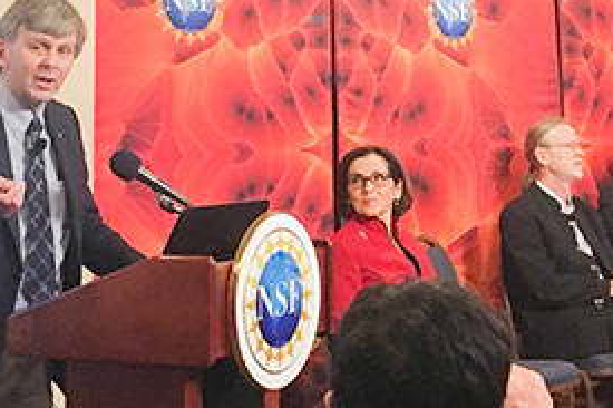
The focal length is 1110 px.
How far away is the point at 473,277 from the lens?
14.0 ft

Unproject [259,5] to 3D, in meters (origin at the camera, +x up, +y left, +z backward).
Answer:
(0.69, 0.16, -3.95)

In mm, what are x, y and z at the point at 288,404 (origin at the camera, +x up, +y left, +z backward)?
(-682, 60, -3759)

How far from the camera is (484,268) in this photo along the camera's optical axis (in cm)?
431

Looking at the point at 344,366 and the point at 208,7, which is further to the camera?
the point at 208,7

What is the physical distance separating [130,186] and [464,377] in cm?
275

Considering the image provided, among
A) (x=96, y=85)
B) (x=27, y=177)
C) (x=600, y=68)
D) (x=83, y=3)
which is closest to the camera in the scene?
(x=27, y=177)

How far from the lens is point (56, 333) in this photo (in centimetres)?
188

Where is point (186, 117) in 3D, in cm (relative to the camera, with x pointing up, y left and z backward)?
(29, 40, -379)

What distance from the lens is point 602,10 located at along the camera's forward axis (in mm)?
4661

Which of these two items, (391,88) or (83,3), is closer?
(83,3)

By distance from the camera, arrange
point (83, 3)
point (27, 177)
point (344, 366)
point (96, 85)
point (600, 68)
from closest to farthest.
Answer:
point (344, 366) → point (27, 177) → point (83, 3) → point (96, 85) → point (600, 68)

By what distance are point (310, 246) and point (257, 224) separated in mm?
212

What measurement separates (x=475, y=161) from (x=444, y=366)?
336cm

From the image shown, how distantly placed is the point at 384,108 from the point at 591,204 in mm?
1027

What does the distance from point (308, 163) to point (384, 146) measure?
0.33 meters

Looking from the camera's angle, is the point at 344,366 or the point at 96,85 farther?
the point at 96,85

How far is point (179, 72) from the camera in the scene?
380 cm

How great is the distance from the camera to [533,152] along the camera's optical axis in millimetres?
4142

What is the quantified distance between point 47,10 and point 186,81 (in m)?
1.48

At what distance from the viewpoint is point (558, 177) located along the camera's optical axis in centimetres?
409

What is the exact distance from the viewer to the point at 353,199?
3743 millimetres

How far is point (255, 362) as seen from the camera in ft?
5.83
